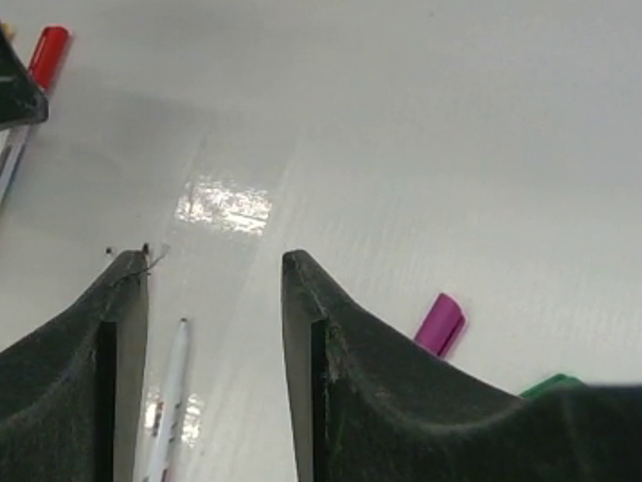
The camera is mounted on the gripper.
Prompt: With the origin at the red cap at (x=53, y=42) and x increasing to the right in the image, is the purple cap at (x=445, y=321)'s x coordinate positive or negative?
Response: Positive

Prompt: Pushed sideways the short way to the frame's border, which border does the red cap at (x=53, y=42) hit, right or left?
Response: Left

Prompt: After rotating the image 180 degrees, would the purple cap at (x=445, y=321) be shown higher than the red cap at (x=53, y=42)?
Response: Yes

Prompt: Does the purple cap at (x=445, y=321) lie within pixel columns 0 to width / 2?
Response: No

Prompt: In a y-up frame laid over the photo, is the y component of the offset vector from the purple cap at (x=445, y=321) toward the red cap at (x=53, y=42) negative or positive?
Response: Positive

